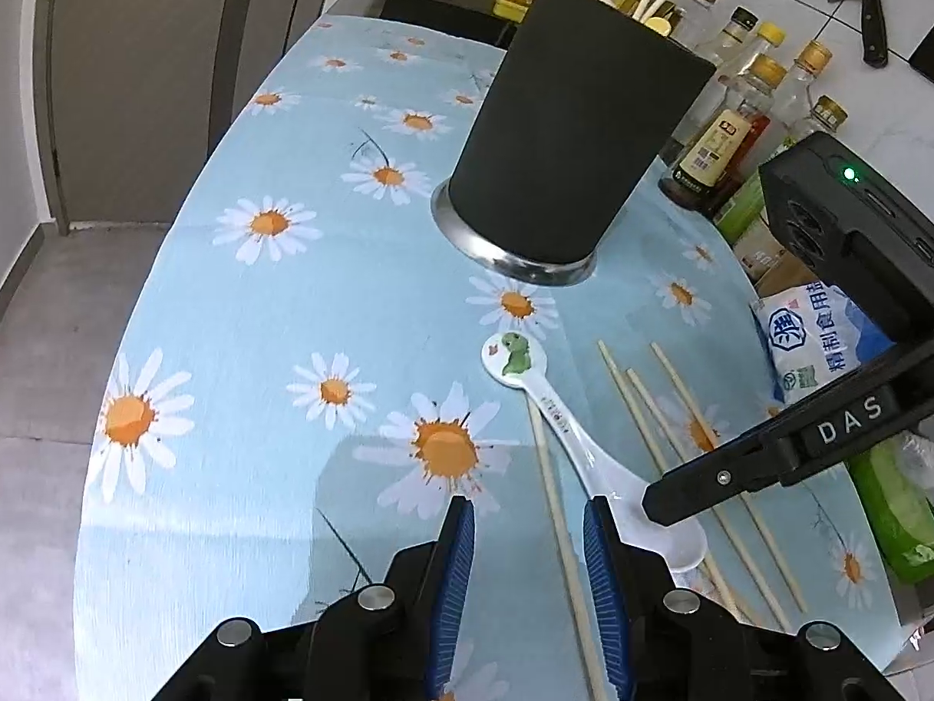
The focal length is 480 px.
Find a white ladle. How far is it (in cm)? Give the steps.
Location: (514, 360)
Opposite edges: (489, 339), (694, 568)
Apparent size = √((694 − 489)² + (568 − 339)²) = 307 px
Physical size ≈ 14.0 cm
Depth = focal length × physical size ÷ apparent size = 480 × 14.0 ÷ 307 = 21.9 cm
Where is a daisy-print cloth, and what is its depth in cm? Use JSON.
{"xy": [301, 401], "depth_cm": 17.5}
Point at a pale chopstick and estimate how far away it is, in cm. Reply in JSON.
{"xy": [591, 658], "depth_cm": 16.3}
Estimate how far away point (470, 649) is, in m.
0.149
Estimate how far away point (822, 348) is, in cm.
34.1
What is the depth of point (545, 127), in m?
0.213
